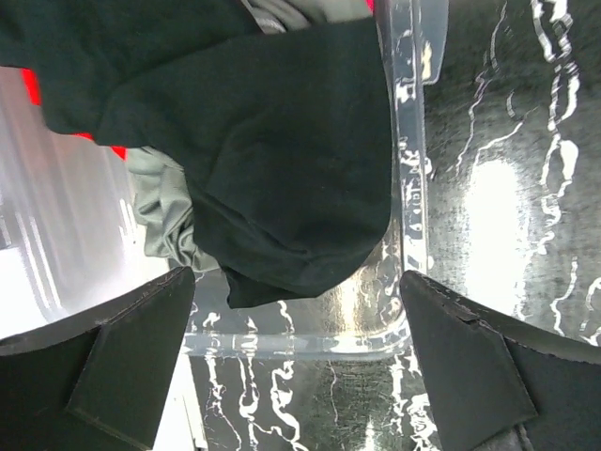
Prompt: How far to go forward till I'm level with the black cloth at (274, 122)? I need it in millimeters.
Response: About 97 mm

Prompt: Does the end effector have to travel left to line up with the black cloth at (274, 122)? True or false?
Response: True

